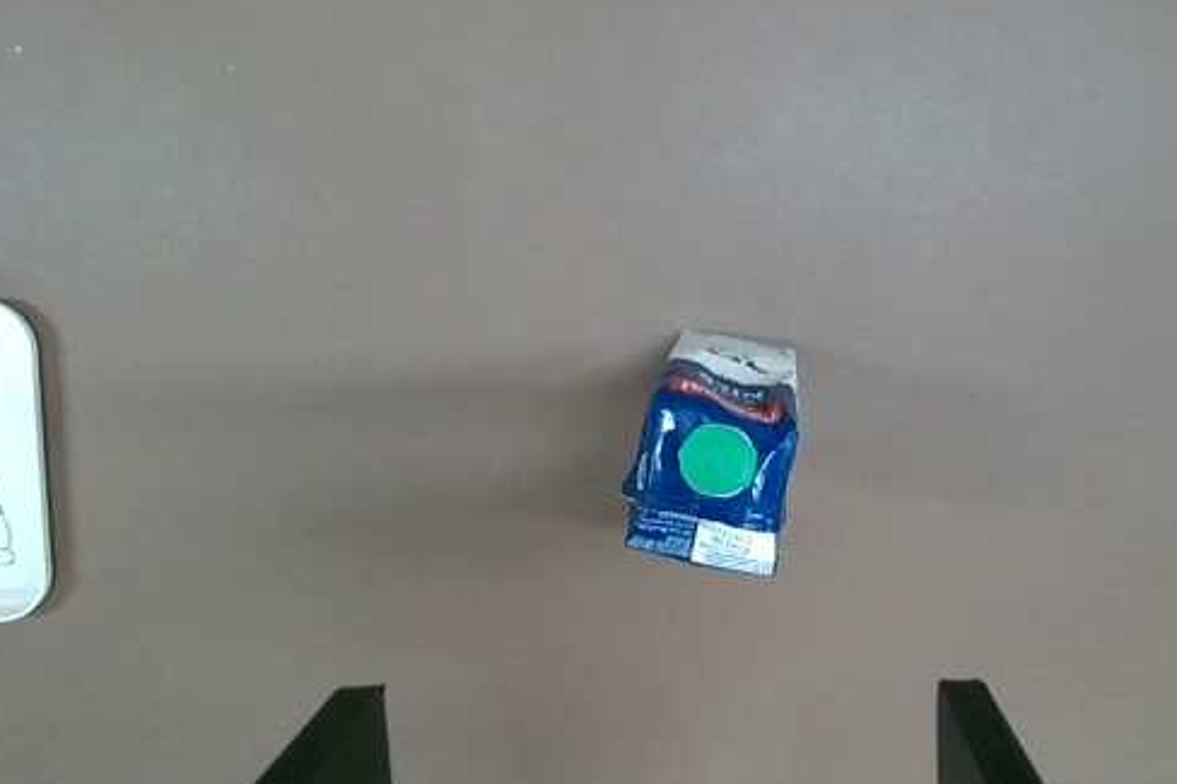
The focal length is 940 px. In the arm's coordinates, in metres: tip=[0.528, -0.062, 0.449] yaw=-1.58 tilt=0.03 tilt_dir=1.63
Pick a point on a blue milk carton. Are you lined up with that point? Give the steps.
Blue milk carton: pixel (705, 486)
Going straight down, the gripper lands at: (712, 424)
Offset right in the image ≈ -0.004 m
Offset up in the image ≈ -0.026 m
Image right, in the arm's axes = (cos(yaw), sin(yaw)) = (cos(-1.58), sin(-1.58)) = (-0.009, -1.000)
Image up, in the arm's axes = (-sin(yaw), cos(yaw)) = (1.000, -0.009)
Move = offset right · image right + offset up · image up = -0.004 · (-0.009, -1.000) + (-0.026) · (1.000, -0.009) = (-0.026, 0.004) m
Goal = tip + move = (0.528, -0.062) + (-0.026, 0.004) = (0.502, -0.058) m
Length of the move = √((-0.026)² + 0.004²) = 0.026 m
Lined up (within 0.02 m)? 0.026 ≥ 0.02, so no
